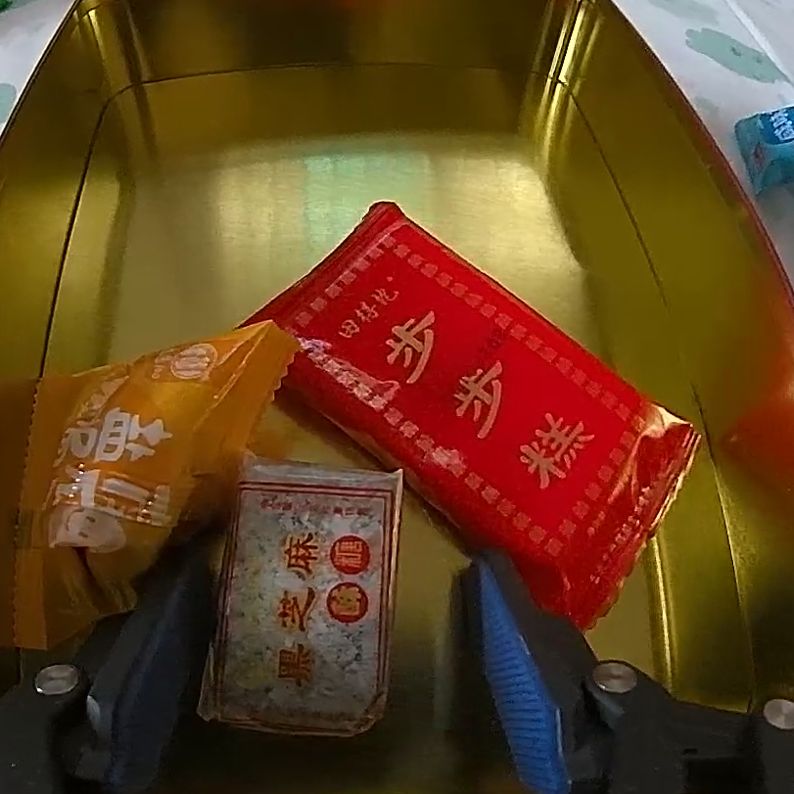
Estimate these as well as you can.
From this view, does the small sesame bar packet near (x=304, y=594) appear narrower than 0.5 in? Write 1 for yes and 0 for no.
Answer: 0
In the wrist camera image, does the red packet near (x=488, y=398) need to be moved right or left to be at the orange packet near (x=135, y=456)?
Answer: Left.
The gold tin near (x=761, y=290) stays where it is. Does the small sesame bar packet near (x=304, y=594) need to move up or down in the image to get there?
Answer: Up.
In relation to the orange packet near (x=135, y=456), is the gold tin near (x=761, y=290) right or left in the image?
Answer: Right.
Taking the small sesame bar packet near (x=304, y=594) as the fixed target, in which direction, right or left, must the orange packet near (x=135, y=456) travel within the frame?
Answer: Right.
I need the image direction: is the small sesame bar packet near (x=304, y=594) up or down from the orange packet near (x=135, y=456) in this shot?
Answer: Down.
